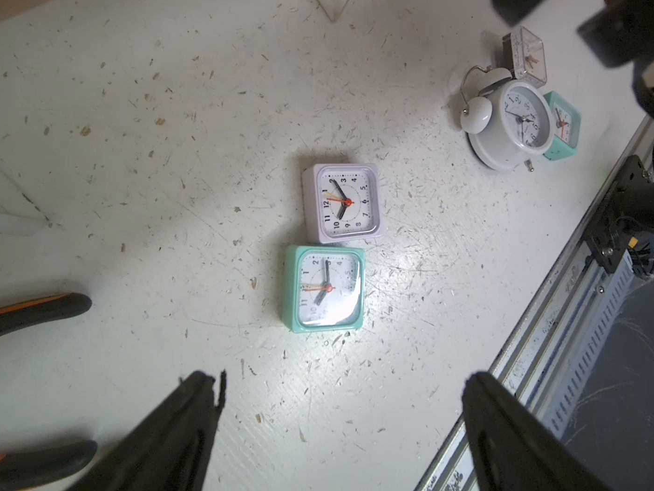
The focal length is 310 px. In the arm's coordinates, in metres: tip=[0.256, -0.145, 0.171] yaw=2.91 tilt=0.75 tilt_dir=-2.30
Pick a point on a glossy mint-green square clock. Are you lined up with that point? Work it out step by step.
Glossy mint-green square clock: at (323, 303)
Where the gripper would land if lowered vertically: (257, 316)
Error right in the image ≈ 0.043 m
Error up in the image ≈ 0.009 m
Image right, in the arm's axes = (cos(yaw), sin(yaw)) = (cos(2.91), sin(2.91)) = (-0.973, 0.230)
Image up, in the arm's axes = (-sin(yaw), cos(yaw)) = (-0.230, -0.973)
Move = error right × image right + error up × image up = 0.043 × (-0.973, 0.230) + 0.009 × (-0.230, -0.973) = (-0.044, 0.001) m
New position = tip + move = (0.256, -0.145) + (-0.044, 0.001) = (0.212, -0.144) m
Distance to move = √((-0.044)² + 0.001²) = 0.044 m
Lined up (within 0.02 m)? 0.044 ≥ 0.02, so no
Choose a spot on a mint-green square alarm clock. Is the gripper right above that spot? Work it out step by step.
Mint-green square alarm clock: at (568, 117)
Where the gripper would land if lowered vertically: (257, 316)
Error right in the image ≈ 0.374 m
Error up in the image ≈ 0.209 m
Image right, in the arm's axes = (cos(yaw), sin(yaw)) = (cos(2.91), sin(2.91)) = (-0.973, 0.230)
Image up, in the arm's axes = (-sin(yaw), cos(yaw)) = (-0.230, -0.973)
Move = error right × image right + error up × image up = 0.374 × (-0.973, 0.230) + 0.209 × (-0.230, -0.973) = (-0.412, -0.117) m
New position = tip + move = (0.256, -0.145) + (-0.412, -0.117) = (-0.156, -0.262) m
Distance to move = √((-0.412)² + (-0.117)²) = 0.428 m
Lined up (within 0.02 m)? 0.428 ≥ 0.02, so no
